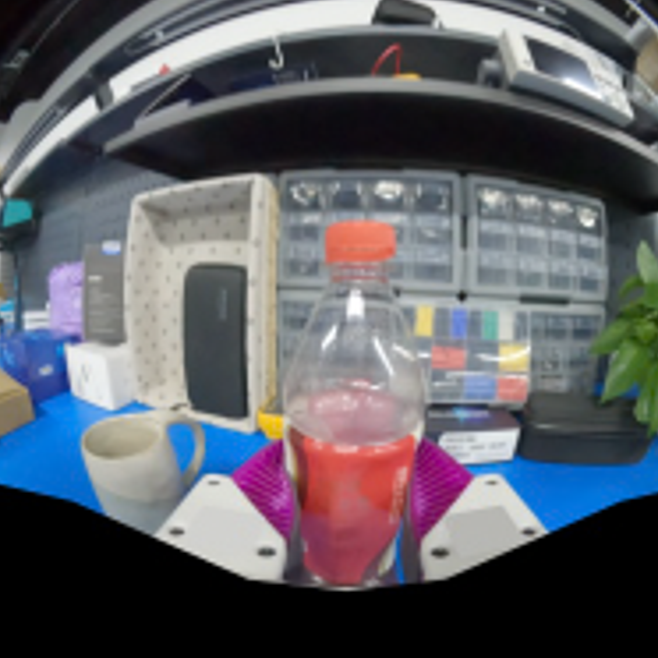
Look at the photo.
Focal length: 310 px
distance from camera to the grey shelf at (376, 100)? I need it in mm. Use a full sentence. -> The depth of the grey shelf at (376, 100) is 295 mm.
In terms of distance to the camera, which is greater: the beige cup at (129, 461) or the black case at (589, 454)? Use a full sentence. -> Seen from the camera, of the beige cup at (129, 461) and the black case at (589, 454) the further one is the black case.
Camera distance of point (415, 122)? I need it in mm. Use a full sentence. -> Looking through the camera, point (415, 122) is about 341 mm away.
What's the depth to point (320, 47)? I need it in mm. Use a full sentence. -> The picture puts point (320, 47) at a depth of 388 mm.
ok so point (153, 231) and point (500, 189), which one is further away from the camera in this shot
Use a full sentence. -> Of the pair point (153, 231) and point (500, 189), the one farther out is point (153, 231).
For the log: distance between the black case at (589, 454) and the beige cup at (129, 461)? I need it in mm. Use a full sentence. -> The 3D distance between the black case at (589, 454) and the beige cup at (129, 461) comes to 460 mm.
